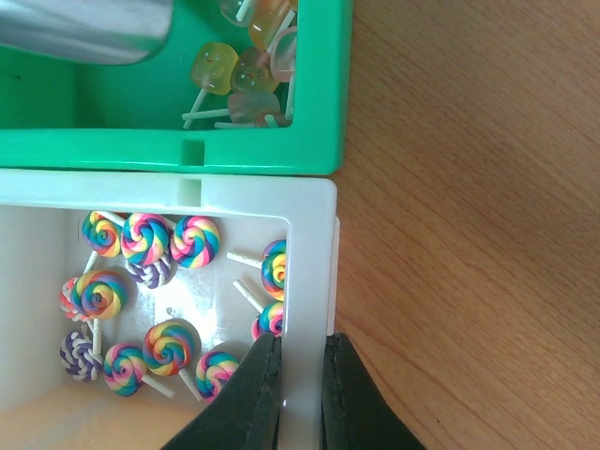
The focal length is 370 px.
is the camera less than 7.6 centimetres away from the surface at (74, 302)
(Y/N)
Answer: N.
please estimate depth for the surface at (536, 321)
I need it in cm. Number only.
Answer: 14
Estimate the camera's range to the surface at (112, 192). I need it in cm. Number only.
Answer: 9
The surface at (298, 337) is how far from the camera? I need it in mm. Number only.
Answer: 82
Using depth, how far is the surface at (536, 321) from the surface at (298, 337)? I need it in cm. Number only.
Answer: 11
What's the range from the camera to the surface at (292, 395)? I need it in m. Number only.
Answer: 0.08
